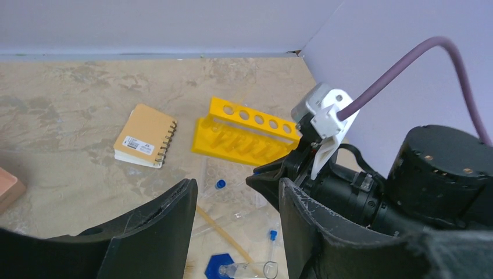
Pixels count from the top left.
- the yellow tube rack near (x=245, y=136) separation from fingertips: 0.402 m
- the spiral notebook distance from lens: 0.438 m
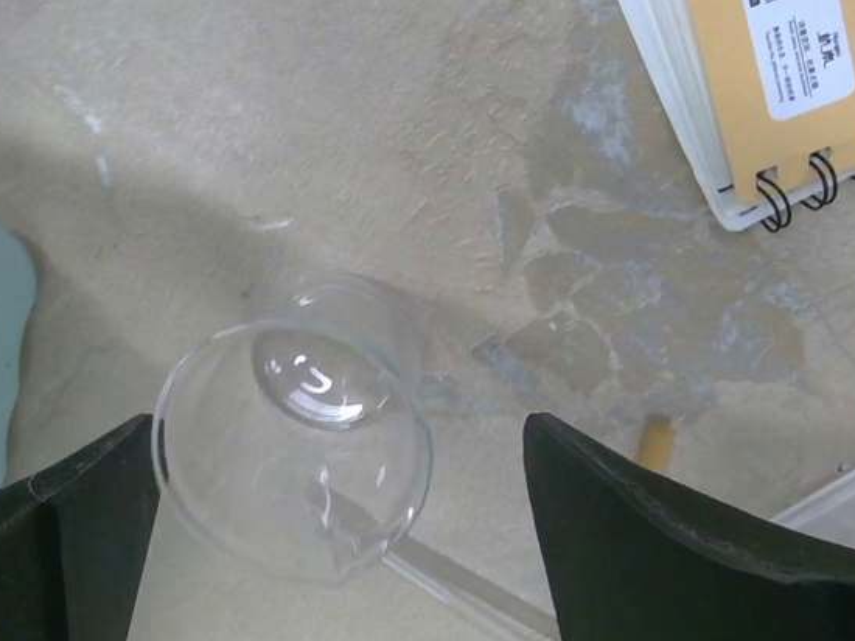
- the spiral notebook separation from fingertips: 0.139 m
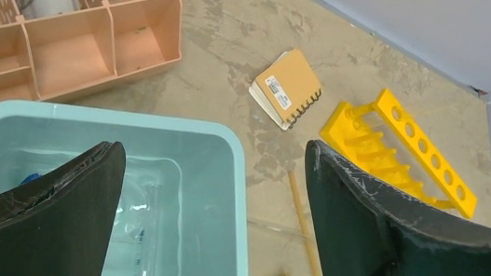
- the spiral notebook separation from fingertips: 0.437 m
